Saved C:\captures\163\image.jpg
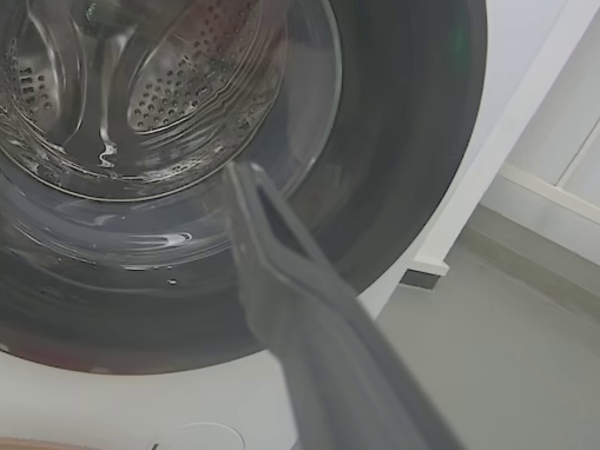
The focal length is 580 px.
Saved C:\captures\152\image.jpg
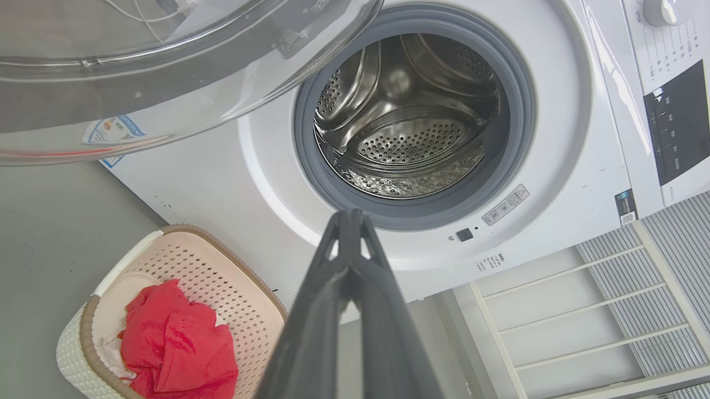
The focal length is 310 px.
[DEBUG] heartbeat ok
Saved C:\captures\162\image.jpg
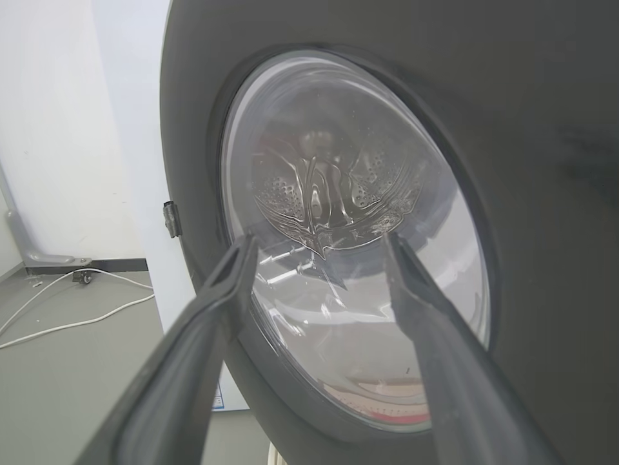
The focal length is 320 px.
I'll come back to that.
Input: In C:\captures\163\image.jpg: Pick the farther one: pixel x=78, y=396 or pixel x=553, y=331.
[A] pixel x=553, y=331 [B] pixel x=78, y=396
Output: A
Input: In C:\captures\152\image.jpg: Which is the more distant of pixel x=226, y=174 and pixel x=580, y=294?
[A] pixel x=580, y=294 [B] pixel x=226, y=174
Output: A
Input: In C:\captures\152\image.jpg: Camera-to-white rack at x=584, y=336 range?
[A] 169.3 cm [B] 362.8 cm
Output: A
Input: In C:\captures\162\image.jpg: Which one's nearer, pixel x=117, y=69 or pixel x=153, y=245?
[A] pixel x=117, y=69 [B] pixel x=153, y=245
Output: A
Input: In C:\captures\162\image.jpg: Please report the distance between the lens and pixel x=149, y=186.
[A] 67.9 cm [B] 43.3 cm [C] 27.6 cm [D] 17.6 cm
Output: B
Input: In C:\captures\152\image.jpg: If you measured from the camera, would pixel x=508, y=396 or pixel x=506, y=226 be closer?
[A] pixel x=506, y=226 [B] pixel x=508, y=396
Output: A
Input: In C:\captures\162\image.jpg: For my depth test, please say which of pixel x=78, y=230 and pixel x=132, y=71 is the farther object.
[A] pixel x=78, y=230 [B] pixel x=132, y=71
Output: A
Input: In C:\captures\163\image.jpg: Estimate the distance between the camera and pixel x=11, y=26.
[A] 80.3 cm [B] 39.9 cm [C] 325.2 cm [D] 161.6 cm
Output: B
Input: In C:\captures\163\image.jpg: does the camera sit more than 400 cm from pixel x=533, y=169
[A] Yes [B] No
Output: B
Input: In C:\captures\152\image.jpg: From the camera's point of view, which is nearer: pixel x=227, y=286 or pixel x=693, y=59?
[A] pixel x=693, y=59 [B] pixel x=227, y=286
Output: A
